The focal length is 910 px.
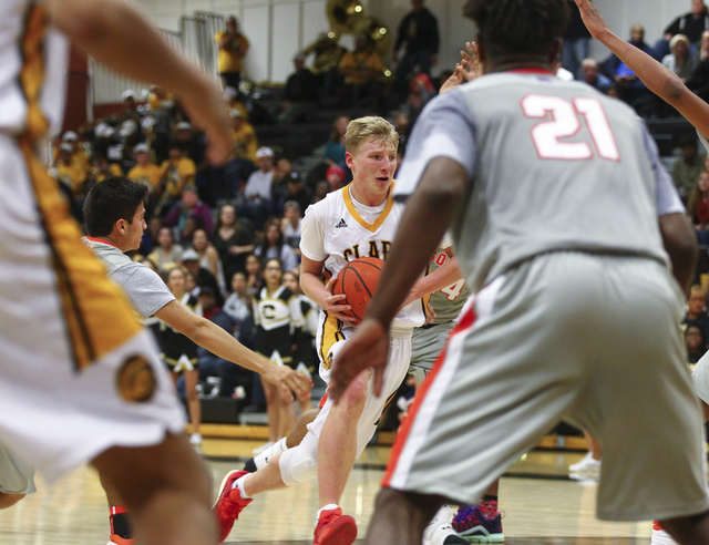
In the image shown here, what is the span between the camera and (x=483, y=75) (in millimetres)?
2572

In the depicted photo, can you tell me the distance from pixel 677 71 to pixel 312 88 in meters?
8.41

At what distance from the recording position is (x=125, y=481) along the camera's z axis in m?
1.99

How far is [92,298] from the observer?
1.89 meters

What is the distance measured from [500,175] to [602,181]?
0.85 feet

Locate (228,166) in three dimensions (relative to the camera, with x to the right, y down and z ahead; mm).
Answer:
(-2378, -2001, 17250)

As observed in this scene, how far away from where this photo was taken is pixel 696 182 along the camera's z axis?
1198 cm

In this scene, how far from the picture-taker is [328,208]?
505cm

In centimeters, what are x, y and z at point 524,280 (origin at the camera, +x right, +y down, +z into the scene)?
(42, 2, 223)

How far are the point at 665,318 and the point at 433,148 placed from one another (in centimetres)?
71

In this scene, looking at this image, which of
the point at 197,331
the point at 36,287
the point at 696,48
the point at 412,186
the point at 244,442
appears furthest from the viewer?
the point at 696,48

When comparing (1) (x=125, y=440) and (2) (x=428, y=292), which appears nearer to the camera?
(1) (x=125, y=440)

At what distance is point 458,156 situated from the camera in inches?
90.4

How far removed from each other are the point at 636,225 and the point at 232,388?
35.9ft

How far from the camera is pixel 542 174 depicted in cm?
230

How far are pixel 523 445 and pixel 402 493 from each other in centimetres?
32

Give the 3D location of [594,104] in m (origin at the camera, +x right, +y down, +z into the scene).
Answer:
(0.64, -0.45, 2.45)

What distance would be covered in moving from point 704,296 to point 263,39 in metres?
15.2

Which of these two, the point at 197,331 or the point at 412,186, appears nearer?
the point at 412,186

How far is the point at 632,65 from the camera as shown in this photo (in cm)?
362

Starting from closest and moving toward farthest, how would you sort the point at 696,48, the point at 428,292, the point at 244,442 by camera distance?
the point at 428,292 → the point at 244,442 → the point at 696,48

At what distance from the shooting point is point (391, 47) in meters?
20.4

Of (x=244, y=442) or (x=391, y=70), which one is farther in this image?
(x=391, y=70)
